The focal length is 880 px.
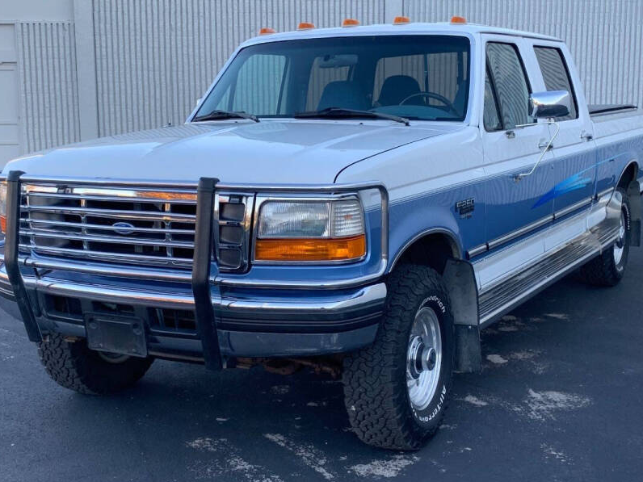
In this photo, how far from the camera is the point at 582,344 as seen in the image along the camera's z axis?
6.06m

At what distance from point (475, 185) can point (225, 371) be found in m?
2.00

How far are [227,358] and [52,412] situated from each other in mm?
1560

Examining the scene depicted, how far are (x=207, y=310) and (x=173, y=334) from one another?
0.26 m

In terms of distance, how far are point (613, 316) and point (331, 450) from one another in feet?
11.1

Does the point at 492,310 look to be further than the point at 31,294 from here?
Yes

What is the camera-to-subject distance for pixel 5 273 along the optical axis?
4312mm

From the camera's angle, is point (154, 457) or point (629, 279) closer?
point (154, 457)

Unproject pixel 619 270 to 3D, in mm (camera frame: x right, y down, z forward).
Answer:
(2661, 259, 7808)

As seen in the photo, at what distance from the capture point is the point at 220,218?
368 centimetres

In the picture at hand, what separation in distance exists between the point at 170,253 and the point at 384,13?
15066 mm

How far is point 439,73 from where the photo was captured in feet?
17.0

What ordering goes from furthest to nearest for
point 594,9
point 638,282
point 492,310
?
point 594,9 → point 638,282 → point 492,310

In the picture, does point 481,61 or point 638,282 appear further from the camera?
point 638,282

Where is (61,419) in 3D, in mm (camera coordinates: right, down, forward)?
(-1408, 968, 4775)

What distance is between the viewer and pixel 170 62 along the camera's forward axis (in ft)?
58.8

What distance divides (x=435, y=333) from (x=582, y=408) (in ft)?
3.37

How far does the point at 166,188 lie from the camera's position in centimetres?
374

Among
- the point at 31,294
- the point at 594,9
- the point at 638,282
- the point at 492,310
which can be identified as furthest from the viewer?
the point at 594,9

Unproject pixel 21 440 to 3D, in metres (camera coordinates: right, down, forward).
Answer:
(-1.53, 1.02, 4.49)

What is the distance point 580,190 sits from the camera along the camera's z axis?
6506 millimetres

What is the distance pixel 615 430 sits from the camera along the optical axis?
4473 mm

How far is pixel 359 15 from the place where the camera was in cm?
1805
